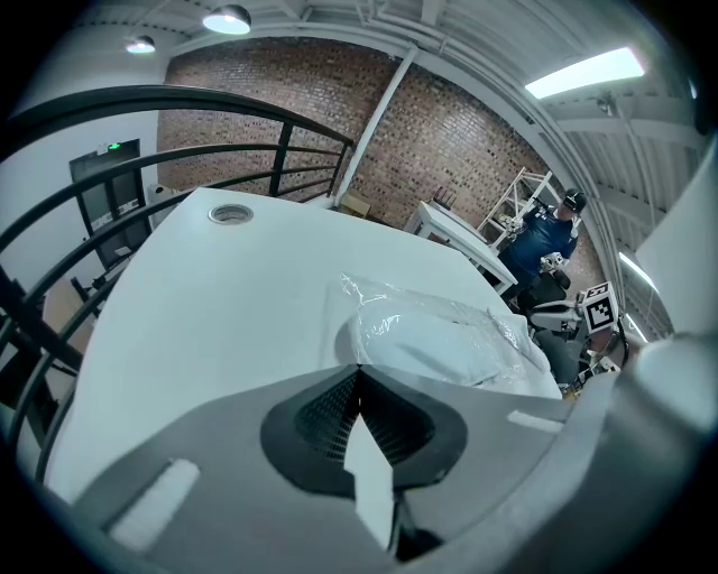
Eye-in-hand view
the point at (x=313, y=159) distance from lens (metres) = 2.11
the point at (x=423, y=156) distance from lens (metres) = 1.85
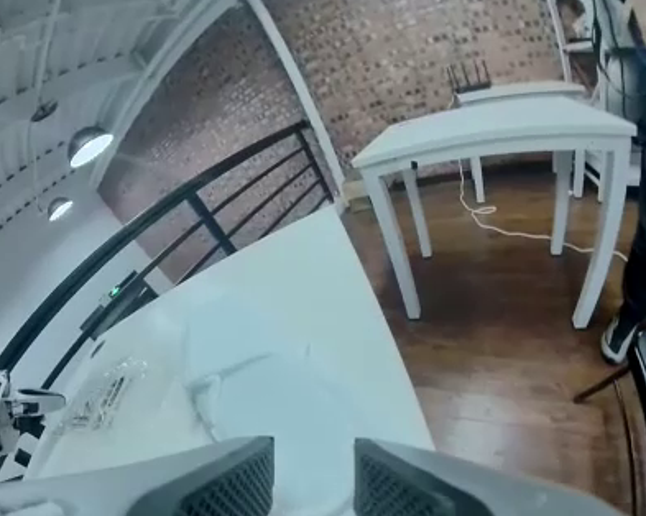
the point at (x=247, y=101) distance from lens (metres) = 2.43
the point at (x=507, y=276) distance from lens (metres) = 1.09
